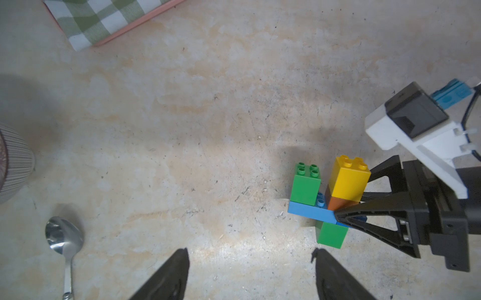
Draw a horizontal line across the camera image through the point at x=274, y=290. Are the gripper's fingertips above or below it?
In the camera image, the gripper's fingertips are above the point at x=274, y=290.

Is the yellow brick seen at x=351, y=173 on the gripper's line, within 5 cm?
No.

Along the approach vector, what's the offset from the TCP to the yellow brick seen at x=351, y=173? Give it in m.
About 0.085 m, forward only.

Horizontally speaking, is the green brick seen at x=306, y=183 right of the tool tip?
Yes.

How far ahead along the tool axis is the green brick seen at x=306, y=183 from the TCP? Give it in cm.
Roughly 9.6 cm ahead of the tips.

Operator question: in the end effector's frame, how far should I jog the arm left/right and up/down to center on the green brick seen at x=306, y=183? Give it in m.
Move 0.068 m right and 0.022 m down.

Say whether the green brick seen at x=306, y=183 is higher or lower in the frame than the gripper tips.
The green brick seen at x=306, y=183 is higher in the frame.

